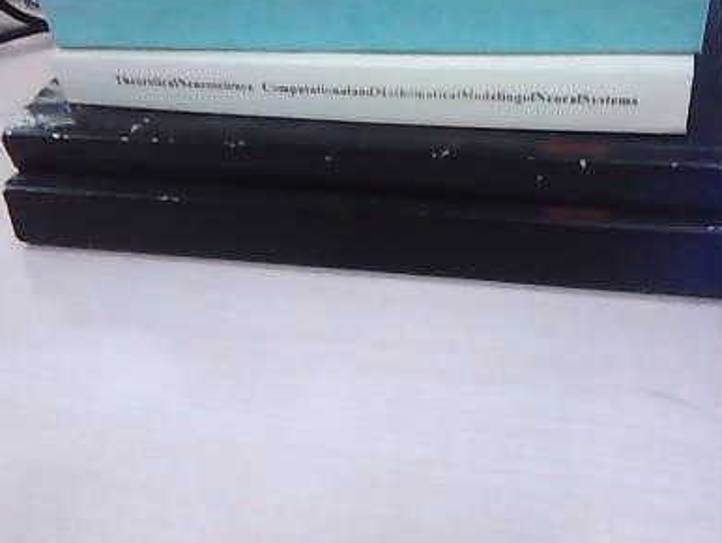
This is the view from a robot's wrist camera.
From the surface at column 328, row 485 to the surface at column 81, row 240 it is 0.172 meters.
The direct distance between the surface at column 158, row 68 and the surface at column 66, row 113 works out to 0.047 meters.
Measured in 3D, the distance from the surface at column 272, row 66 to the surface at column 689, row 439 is 0.204 meters.
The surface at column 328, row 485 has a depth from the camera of 0.259 meters.
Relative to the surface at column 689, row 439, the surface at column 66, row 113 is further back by 0.111 meters.
